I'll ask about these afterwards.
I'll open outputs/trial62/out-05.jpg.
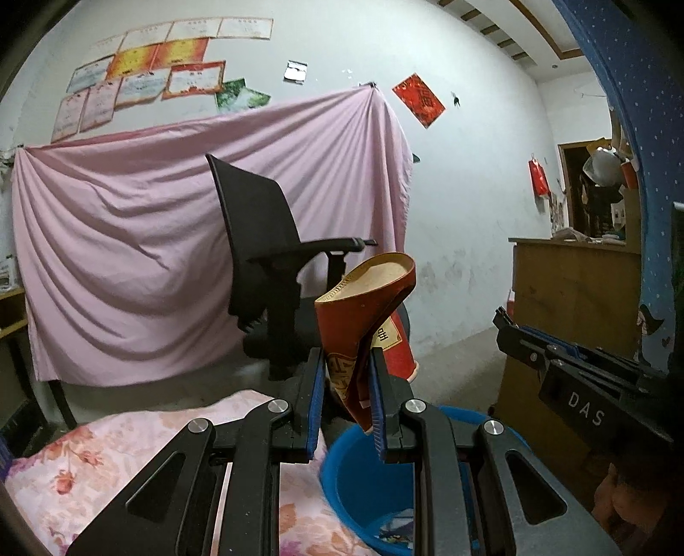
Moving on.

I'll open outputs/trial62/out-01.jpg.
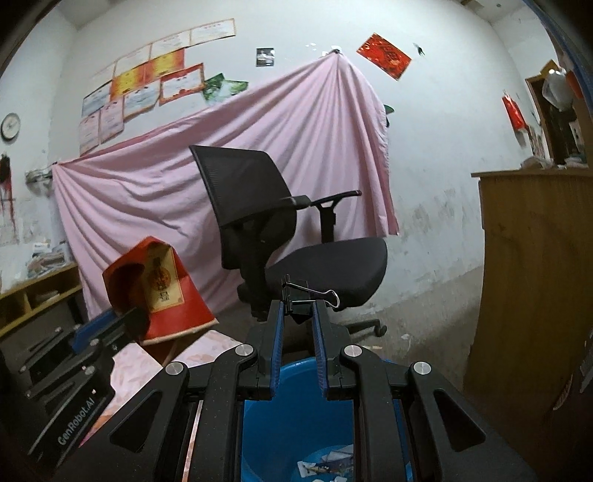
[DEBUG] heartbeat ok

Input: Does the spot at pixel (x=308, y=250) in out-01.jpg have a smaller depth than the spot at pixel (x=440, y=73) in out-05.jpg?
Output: Yes
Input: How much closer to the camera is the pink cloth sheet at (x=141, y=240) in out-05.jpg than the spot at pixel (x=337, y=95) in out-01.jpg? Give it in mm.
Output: 251
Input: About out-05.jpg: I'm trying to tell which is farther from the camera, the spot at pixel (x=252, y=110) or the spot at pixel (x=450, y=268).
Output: spot at pixel (x=450, y=268)
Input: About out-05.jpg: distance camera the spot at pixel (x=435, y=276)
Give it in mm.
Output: 1458
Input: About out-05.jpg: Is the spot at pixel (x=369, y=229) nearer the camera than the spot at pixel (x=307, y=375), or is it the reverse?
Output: spot at pixel (x=307, y=375)
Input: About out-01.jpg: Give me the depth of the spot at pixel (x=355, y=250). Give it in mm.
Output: 737
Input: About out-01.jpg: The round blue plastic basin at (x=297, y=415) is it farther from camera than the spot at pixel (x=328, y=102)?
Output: No
